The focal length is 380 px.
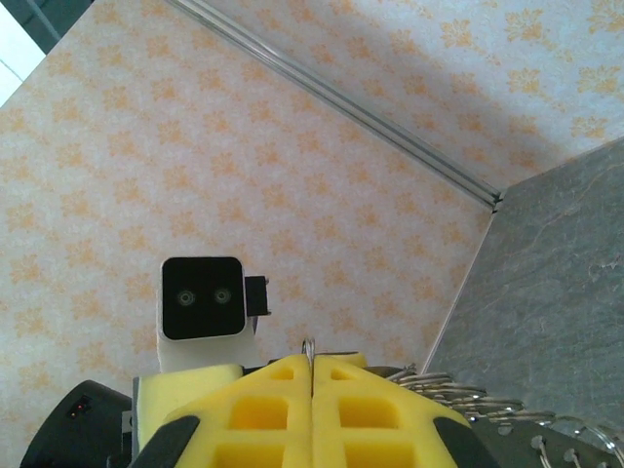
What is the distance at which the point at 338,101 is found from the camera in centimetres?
81.8

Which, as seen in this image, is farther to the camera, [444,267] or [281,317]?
[444,267]

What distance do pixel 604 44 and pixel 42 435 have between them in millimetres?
656

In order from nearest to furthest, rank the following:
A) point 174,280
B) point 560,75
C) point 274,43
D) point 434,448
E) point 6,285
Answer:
point 434,448 < point 174,280 < point 560,75 < point 6,285 < point 274,43

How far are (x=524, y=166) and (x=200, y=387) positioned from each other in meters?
0.774

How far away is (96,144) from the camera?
73.3 cm

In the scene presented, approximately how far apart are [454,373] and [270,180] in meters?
0.491

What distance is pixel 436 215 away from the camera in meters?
0.840

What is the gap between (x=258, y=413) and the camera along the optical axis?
7.2cm

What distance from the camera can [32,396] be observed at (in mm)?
650

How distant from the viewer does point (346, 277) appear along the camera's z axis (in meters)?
0.783

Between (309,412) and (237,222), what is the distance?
2.339 ft

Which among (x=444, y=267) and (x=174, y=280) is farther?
(x=444, y=267)

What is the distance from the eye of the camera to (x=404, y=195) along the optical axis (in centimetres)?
83.4

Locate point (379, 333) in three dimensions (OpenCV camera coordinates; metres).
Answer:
(0.130, 0.210, 0.777)

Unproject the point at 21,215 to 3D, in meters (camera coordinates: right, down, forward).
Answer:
(-0.538, -0.027, 0.691)

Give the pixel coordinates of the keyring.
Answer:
[468, 395]

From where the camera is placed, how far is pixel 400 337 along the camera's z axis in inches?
30.84
